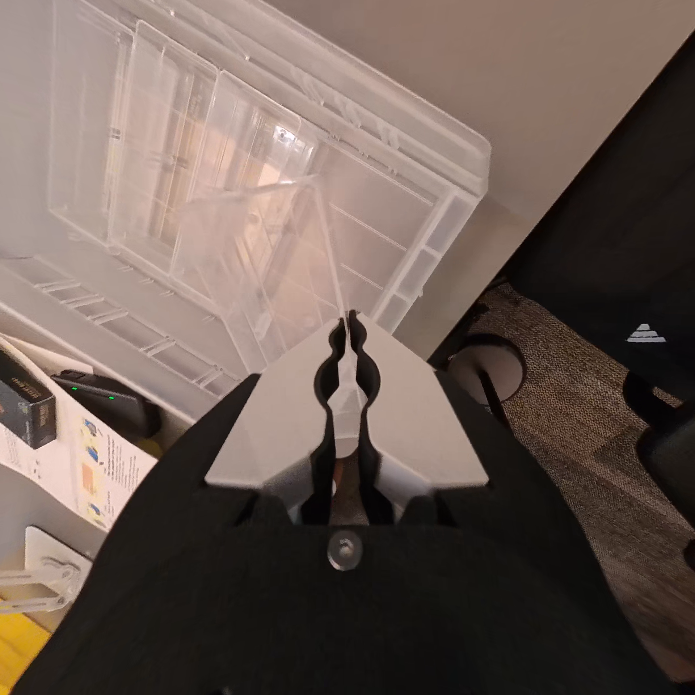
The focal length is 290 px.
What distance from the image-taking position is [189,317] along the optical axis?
271 millimetres

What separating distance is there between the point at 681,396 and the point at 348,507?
4.150 ft

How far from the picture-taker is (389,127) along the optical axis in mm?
137

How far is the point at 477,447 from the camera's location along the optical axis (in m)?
0.071

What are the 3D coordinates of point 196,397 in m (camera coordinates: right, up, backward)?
(-0.109, -0.037, -0.211)

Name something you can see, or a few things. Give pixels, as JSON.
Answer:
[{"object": "translucent bin", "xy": [456, 176]}, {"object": "clear plastic drawer", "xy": [256, 244]}]

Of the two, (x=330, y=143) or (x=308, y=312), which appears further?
(x=308, y=312)

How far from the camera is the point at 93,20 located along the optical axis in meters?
0.201

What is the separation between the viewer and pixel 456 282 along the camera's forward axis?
223 mm

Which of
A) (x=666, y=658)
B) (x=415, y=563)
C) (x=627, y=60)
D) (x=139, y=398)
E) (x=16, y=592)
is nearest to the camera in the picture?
(x=415, y=563)

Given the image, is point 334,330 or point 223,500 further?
point 334,330

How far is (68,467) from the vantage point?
1.348ft

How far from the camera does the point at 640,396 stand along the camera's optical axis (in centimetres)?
38.8

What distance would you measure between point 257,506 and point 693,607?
193.2cm

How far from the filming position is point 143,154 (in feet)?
0.782

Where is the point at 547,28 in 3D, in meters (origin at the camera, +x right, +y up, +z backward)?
(0.111, 0.177, -0.162)

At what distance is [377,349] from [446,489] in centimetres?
5.4

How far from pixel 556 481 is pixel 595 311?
1.062 metres
